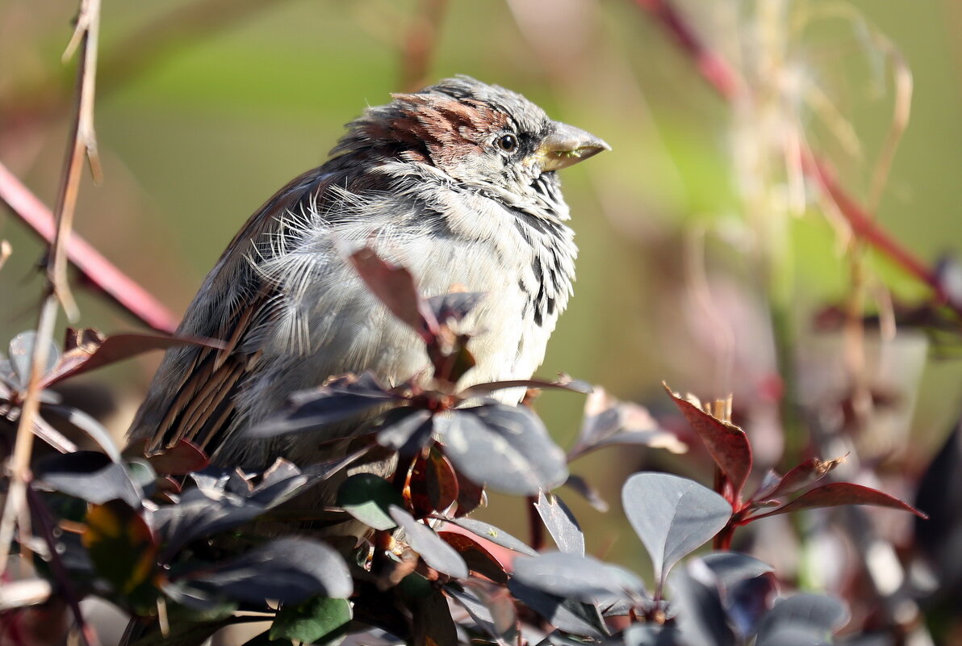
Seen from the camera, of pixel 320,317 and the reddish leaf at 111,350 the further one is pixel 320,317.
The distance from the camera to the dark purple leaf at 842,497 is 19.1 cm.
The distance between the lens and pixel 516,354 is 26.2 cm.
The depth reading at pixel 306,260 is 26.6 cm.
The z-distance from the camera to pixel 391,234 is 26.4 cm.
